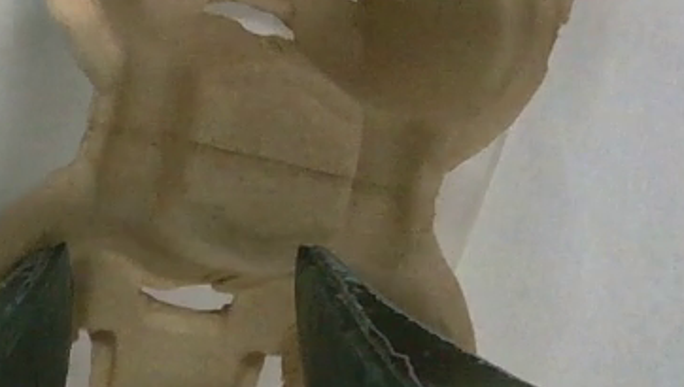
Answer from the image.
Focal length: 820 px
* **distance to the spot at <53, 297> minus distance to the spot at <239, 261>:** -0.034 m
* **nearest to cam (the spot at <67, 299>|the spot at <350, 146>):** the spot at <67, 299>
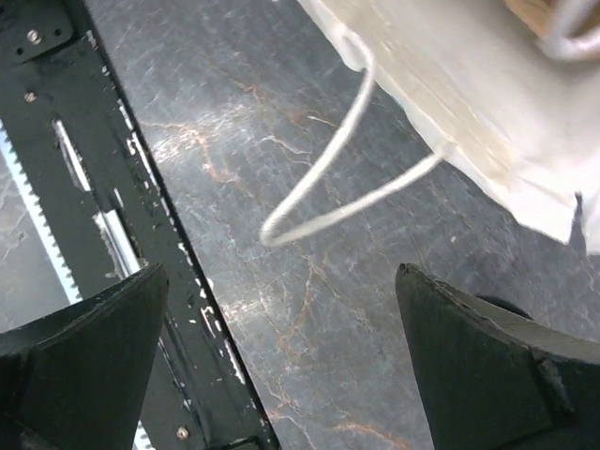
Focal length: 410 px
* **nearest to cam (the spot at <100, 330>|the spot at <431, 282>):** the spot at <100, 330>
